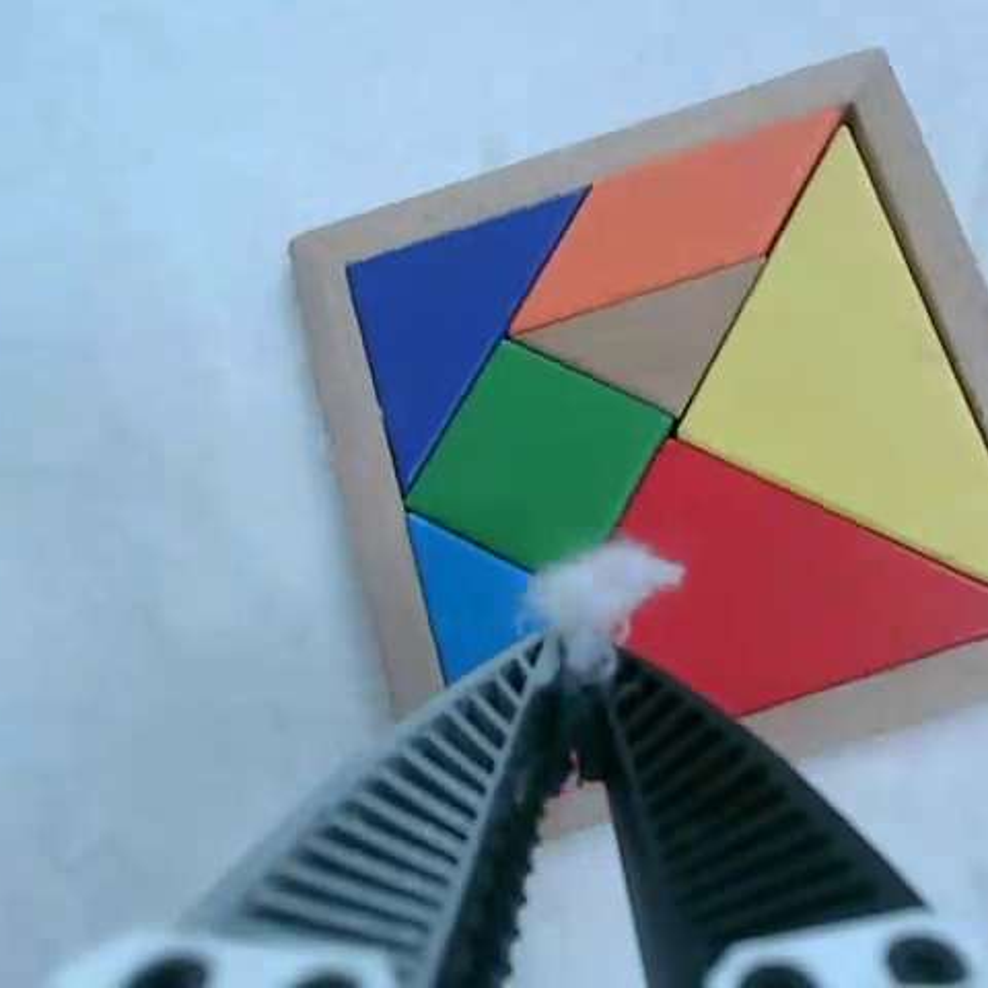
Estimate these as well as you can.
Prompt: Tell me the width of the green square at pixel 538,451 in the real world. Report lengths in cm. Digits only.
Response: 3.5

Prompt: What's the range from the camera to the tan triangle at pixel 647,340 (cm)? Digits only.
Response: 16.9

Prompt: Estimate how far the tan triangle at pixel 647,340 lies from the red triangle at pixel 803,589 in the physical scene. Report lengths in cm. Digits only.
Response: 5.3

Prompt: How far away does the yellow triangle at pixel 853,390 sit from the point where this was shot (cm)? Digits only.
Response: 16.4

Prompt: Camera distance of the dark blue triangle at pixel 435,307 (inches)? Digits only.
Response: 6.9

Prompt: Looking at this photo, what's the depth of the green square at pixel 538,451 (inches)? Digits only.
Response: 6.5

